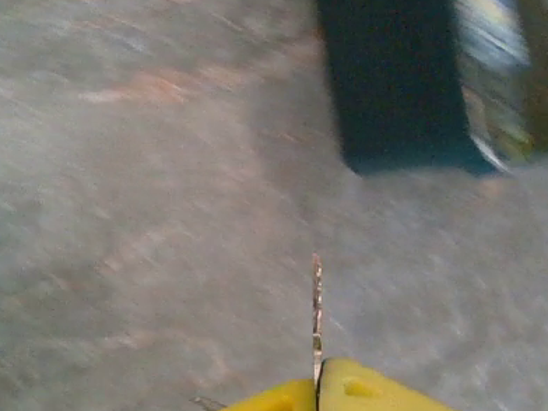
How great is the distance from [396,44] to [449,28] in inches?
1.00

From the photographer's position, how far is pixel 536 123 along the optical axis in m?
0.17

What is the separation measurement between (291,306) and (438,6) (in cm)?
11.8

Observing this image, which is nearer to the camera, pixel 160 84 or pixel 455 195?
pixel 160 84

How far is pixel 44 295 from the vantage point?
0.17m

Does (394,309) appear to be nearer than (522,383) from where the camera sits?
Yes

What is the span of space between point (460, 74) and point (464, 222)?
11.3 cm

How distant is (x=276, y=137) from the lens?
0.21 meters

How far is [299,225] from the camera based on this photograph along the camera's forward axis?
8.37 inches

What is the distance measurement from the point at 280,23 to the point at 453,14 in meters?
0.08

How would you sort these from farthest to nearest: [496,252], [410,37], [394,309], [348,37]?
[496,252] → [394,309] → [348,37] → [410,37]

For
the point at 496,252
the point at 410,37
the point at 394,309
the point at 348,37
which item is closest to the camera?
the point at 410,37

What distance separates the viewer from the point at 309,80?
0.22m

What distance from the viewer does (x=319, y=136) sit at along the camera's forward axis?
21.7 cm

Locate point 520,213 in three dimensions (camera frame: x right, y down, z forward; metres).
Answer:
(0.125, 0.004, 0.269)

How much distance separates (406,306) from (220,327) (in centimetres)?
8.5

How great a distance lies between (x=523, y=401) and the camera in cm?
26.8

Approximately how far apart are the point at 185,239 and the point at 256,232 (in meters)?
0.03

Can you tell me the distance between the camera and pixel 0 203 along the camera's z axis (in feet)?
0.55

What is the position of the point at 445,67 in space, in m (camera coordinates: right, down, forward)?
(0.051, -0.041, 0.159)

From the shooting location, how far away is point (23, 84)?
0.560 ft

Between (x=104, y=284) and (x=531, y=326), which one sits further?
(x=531, y=326)

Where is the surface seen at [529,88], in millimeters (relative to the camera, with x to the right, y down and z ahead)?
(79, -36, 164)
